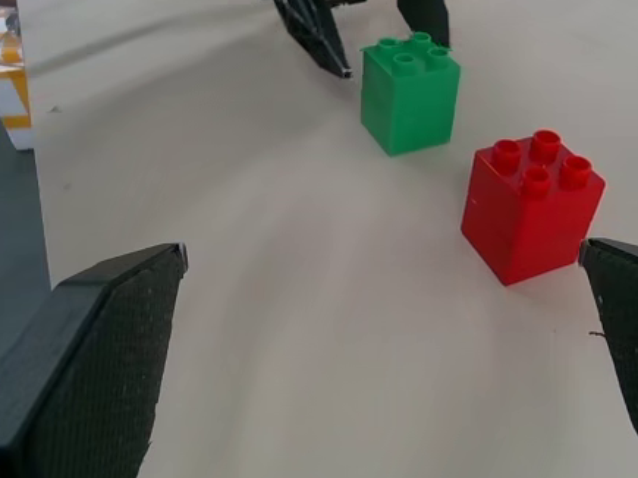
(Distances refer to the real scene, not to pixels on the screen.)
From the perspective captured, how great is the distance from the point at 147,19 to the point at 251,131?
0.149 metres

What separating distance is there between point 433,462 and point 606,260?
0.086 meters

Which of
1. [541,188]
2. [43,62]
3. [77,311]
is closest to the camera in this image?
[77,311]

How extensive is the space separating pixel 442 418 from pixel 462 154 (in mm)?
131

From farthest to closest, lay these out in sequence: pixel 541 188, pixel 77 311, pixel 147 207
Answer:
pixel 147 207 > pixel 541 188 > pixel 77 311

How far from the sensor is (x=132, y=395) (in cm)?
8.0

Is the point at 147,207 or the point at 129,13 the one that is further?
the point at 129,13

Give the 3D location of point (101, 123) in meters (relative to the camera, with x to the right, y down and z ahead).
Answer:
(-0.104, -0.056, 0.282)

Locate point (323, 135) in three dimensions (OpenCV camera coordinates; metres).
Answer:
(0.002, -0.048, 0.266)

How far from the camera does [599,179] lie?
17.8cm

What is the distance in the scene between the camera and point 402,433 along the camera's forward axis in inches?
6.38

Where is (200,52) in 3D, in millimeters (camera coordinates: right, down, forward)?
(-67, -106, 326)

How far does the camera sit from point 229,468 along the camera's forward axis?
0.524 ft

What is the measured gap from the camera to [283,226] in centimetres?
22.5

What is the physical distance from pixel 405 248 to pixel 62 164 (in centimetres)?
15.6

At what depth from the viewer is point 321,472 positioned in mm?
156

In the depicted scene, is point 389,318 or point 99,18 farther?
point 99,18

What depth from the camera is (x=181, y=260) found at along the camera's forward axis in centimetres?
10.3

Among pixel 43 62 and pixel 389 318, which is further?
pixel 43 62

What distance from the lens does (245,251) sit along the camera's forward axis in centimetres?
21.7

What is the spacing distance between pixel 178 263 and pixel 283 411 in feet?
0.276

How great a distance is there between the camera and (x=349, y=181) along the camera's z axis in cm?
24.4
